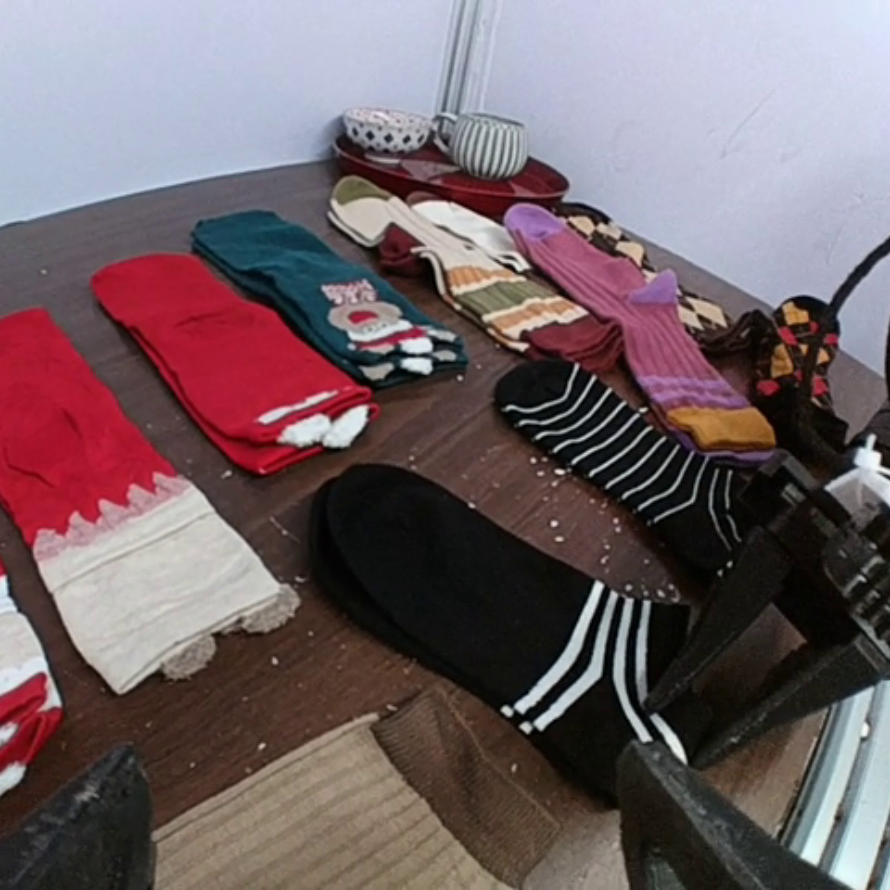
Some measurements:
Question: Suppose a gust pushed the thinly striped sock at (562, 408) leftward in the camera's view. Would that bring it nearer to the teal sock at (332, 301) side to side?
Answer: yes

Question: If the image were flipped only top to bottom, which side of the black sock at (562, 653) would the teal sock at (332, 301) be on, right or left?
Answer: left

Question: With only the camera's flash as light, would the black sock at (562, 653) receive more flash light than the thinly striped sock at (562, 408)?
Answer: yes

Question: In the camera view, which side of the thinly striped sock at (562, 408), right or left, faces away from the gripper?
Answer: right

